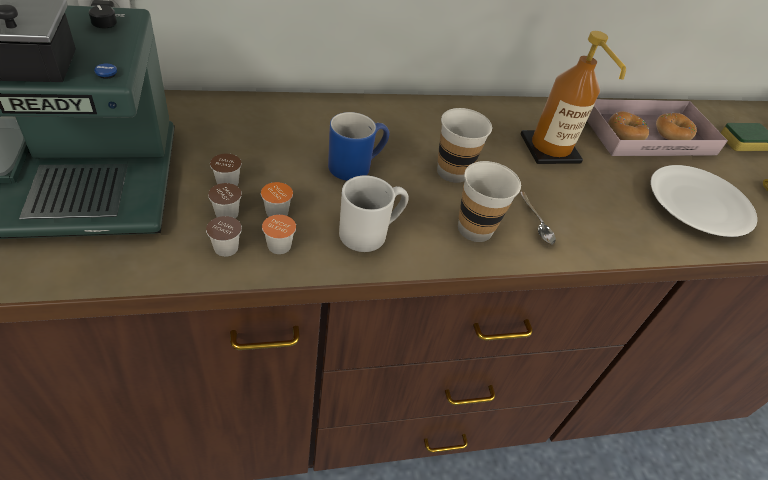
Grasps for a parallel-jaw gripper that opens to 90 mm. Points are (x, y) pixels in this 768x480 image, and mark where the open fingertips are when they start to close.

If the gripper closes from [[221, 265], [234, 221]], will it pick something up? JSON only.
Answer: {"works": true}

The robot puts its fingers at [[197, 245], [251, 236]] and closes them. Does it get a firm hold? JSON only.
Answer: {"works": true}

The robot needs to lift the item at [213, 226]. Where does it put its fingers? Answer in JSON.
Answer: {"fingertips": [[201, 245], [249, 239]]}

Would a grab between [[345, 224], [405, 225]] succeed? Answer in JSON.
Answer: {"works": false, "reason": "slips"}

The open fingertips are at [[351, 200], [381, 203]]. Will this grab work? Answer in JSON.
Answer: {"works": false, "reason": "too_narrow"}

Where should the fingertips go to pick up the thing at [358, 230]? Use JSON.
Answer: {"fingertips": [[337, 203], [395, 211]]}

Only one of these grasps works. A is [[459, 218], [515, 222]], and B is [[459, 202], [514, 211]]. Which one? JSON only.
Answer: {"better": "B", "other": "slips"}

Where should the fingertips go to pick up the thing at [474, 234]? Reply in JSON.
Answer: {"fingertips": [[455, 195], [507, 216]]}

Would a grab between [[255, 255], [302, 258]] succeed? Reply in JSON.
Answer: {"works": false, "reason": "slips"}

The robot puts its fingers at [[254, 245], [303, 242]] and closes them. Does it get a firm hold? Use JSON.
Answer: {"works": true}

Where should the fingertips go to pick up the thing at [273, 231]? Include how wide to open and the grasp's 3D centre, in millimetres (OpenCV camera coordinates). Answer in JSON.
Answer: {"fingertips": [[255, 240], [302, 240]], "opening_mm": 70, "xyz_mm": [-161, 1, 848]}

